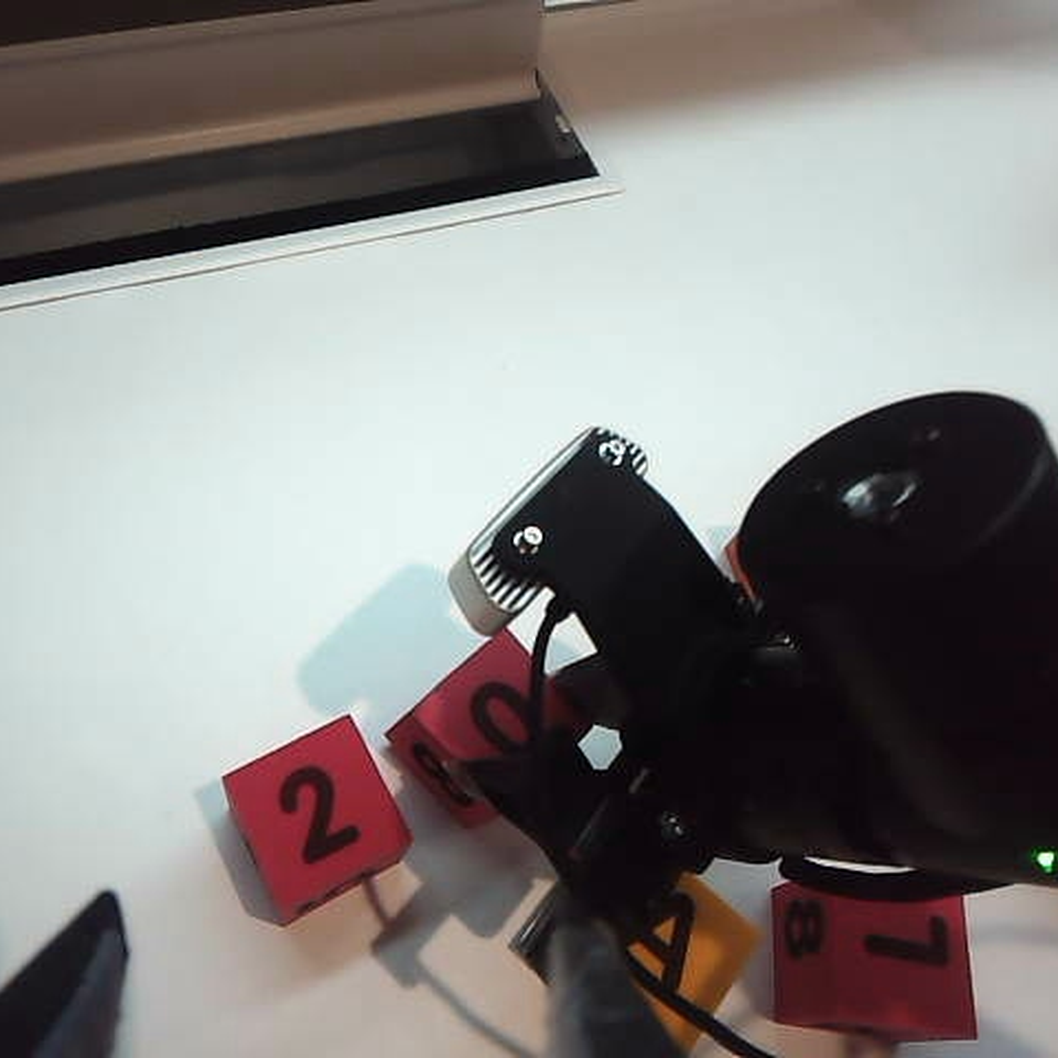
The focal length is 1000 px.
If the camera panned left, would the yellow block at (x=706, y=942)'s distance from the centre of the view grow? yes
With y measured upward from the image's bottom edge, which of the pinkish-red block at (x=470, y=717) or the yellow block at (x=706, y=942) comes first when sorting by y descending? the pinkish-red block
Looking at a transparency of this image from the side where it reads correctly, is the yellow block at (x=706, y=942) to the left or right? right
